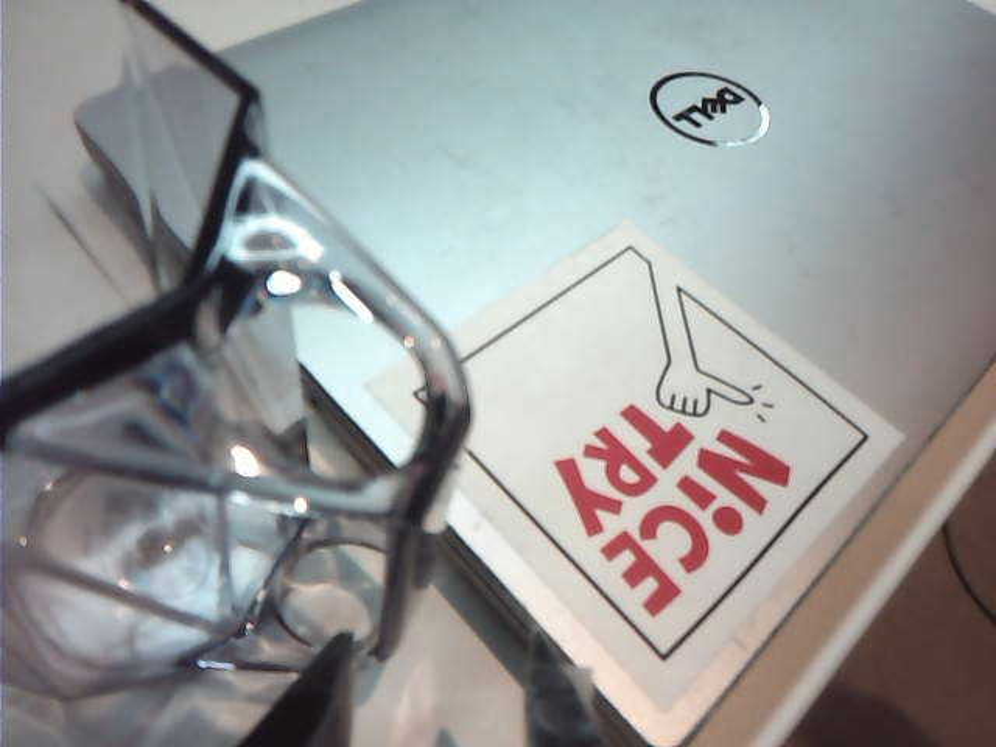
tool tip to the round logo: 0.205 m
